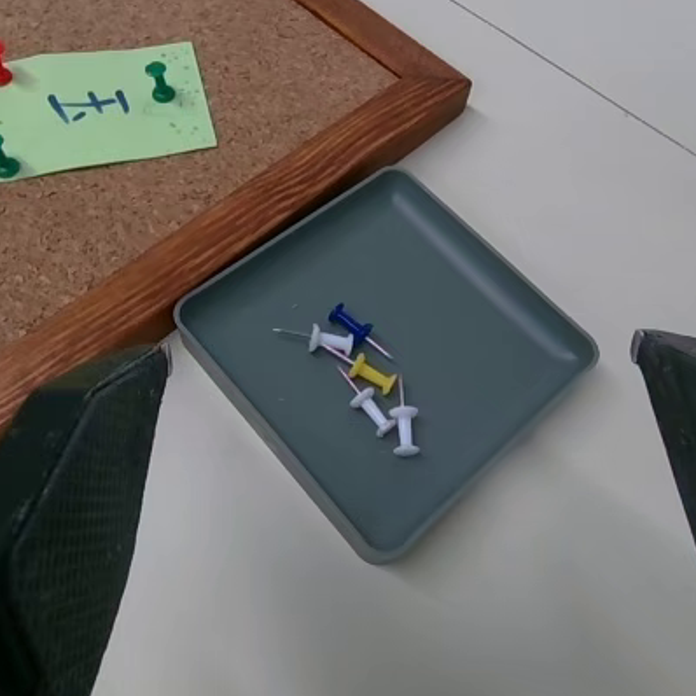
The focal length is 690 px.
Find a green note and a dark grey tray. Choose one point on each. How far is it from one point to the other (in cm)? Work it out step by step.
Green note: pixel (88, 109), depth ≈ 22.6 cm
Dark grey tray: pixel (488, 306), depth ≈ 22.1 cm
Difference in the image plane ≈ 14.6 cm
Depth difference = 22.6 - 22.1 = 0.5 cm
Straight-line distance = √(difference in the image plane² + depth difference²) = √(14.6² + 0.5²) = 14.6 cm
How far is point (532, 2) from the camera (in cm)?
31.5
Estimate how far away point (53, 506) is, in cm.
6.3
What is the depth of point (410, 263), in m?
0.22
